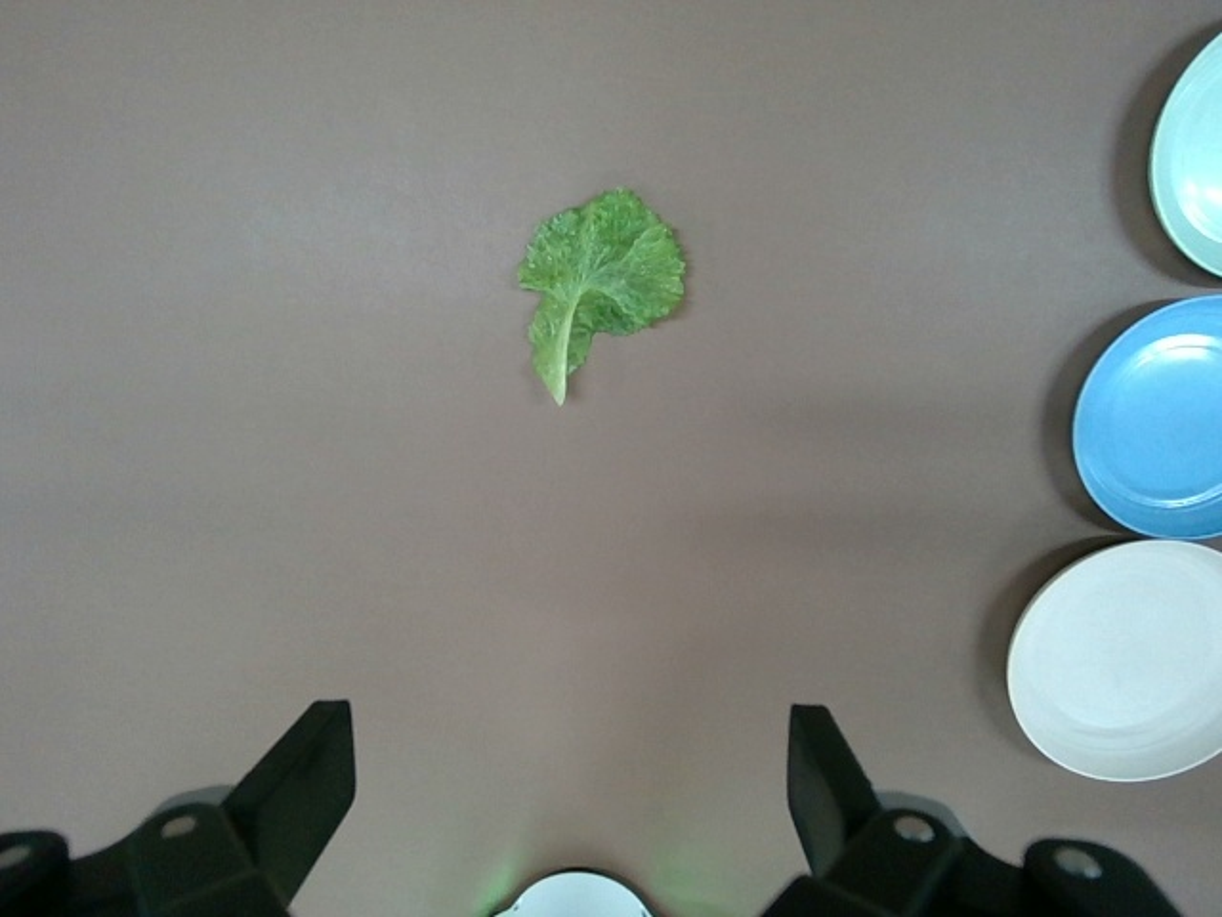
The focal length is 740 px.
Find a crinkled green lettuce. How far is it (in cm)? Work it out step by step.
Position in the image: (604, 262)
Edges: (530, 331), (661, 221)
Apparent size = sqrt((661 - 530)**2 + (331 - 221)**2) = 171 px
Real size ~ 13.8 cm
Depth = focal length * real size / apparent size = 740 * 13.8 / 171 = 59.7 cm
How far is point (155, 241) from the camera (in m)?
0.611
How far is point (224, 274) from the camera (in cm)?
61.5
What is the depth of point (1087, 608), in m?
0.642
